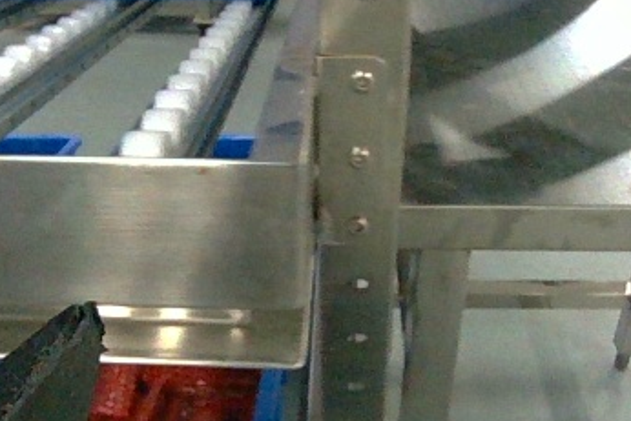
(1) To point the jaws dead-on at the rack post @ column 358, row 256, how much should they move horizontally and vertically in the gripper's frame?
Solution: right: 0.9 centimetres; down: 21.6 centimetres
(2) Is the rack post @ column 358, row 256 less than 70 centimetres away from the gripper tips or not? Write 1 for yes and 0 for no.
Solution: 1
